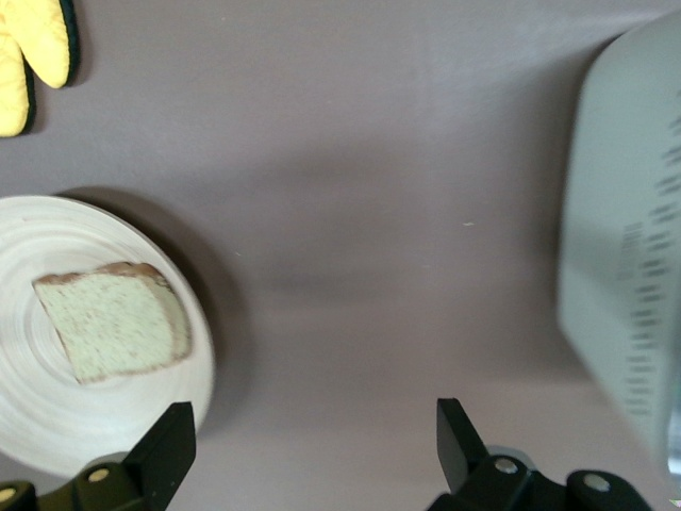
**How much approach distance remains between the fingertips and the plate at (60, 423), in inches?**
11.1 inches

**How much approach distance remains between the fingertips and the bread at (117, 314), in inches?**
8.3 inches

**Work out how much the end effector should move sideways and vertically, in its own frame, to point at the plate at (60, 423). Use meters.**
0.306 meters to the left, 0.161 meters down

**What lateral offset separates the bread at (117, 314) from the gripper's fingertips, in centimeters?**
19.3 centimeters to the left

